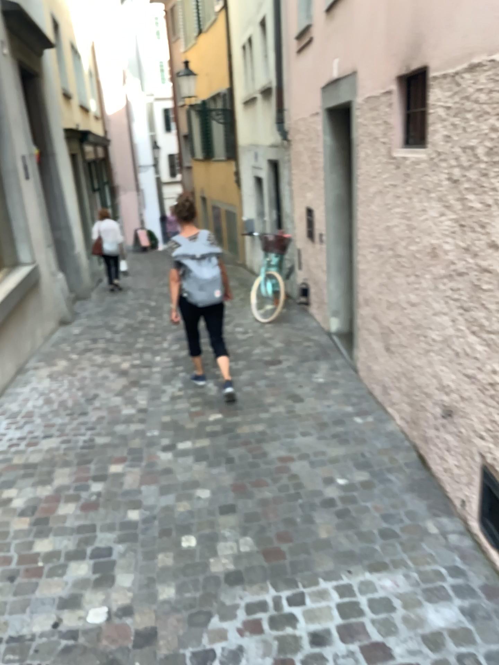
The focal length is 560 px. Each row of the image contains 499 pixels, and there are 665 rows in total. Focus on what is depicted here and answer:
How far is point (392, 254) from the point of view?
3203mm

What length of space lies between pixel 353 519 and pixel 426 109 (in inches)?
73.8

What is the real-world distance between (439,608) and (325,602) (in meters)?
0.41

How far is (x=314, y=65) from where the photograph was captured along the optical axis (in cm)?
454

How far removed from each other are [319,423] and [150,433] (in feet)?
3.70

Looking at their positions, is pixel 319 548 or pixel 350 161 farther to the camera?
pixel 350 161

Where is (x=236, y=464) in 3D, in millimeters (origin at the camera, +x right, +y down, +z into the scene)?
(-68, 806, 3248)

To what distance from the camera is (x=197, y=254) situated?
13.8 ft

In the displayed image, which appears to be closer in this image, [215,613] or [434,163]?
[215,613]

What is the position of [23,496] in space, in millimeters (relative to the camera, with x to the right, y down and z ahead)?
(-1201, 913, 3010)

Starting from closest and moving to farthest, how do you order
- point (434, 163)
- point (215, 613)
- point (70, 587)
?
point (215, 613) < point (70, 587) < point (434, 163)

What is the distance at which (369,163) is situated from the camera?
11.4 ft

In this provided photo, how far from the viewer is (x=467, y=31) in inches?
81.1

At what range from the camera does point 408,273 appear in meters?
2.94

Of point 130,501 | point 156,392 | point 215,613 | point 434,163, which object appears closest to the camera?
point 215,613

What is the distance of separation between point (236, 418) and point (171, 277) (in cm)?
114

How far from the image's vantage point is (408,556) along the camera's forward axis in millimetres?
2316

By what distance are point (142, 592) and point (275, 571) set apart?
1.76ft

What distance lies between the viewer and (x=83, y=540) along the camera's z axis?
2.61 meters

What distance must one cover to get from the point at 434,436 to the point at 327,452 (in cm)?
74

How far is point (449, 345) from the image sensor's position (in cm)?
245

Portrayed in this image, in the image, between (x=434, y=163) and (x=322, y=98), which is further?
(x=322, y=98)

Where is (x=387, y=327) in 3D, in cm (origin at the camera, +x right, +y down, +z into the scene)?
(84, 1, 343)
